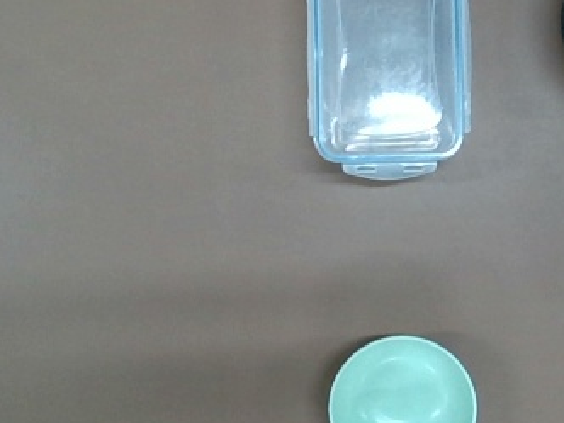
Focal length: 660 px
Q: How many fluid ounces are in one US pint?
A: 16 fluid ounces
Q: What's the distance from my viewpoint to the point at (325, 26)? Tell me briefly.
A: Depth: 58.9 centimeters.
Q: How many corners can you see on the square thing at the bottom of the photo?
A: None; it's round, not square.
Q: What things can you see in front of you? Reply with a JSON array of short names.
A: ["clear container with a light blue rim", "pale green bowl", "dark object at the right edge"]
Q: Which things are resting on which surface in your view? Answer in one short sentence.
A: The clear container and the pale green bowl are on a plain brownish-grey surface.
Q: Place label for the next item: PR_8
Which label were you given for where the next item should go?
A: The next item should go to PR_8.
